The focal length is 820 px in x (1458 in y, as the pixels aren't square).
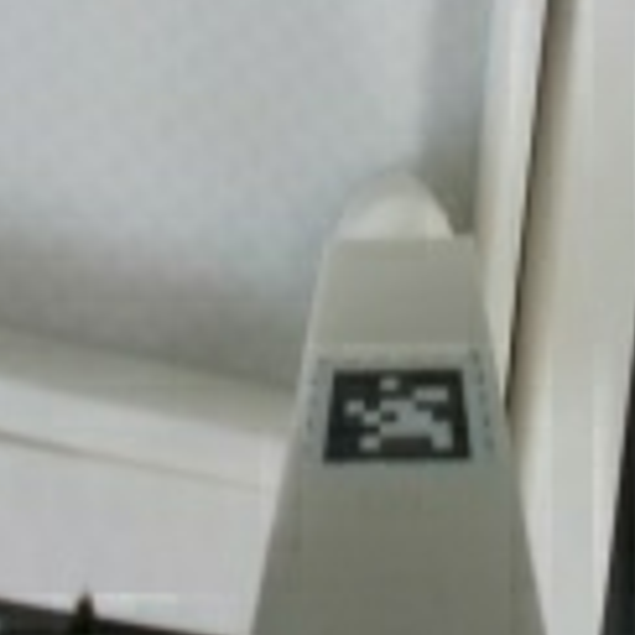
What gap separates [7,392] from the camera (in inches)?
7.52

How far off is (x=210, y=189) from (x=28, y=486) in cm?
5.8

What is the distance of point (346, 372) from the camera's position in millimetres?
129

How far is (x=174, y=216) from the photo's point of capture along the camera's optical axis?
215mm

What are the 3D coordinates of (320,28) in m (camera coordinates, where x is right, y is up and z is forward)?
(0.001, 0.042, 0.209)

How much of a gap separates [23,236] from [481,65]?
0.119m

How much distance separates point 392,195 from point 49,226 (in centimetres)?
8.7

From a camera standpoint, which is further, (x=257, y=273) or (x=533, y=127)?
(x=257, y=273)

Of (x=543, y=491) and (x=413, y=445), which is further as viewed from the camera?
(x=543, y=491)

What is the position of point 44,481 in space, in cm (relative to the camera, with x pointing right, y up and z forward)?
(-6.1, -2.1, 19.3)

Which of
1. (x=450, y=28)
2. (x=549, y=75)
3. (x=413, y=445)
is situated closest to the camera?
(x=413, y=445)

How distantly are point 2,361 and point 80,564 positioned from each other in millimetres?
33

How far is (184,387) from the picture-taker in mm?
207

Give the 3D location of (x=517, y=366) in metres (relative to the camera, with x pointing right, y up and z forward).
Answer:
(0.047, -0.007, 0.192)

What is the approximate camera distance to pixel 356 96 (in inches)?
8.32

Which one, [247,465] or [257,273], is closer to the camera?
[247,465]

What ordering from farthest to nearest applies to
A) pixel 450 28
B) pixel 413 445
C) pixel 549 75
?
pixel 450 28, pixel 549 75, pixel 413 445

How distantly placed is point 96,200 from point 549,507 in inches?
4.75

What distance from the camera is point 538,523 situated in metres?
0.195

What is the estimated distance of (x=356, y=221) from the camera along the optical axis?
0.641 ft

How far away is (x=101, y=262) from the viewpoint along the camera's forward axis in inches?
8.50

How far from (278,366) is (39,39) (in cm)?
7.5

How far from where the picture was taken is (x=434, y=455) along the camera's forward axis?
4.31 inches
